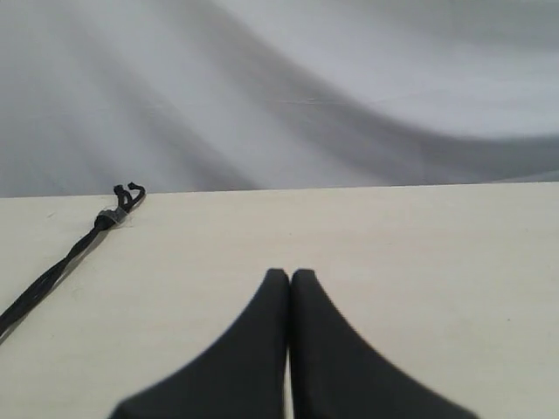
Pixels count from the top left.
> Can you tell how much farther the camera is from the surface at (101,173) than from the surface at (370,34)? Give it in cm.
20.4 cm.
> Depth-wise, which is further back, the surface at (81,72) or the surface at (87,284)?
The surface at (81,72).
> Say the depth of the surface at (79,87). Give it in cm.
98.9 cm.
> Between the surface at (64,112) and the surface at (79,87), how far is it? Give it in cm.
7.8 cm.
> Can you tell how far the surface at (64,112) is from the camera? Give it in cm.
102.0 cm.
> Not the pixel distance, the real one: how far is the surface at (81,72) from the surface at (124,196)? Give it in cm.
41.6 cm.
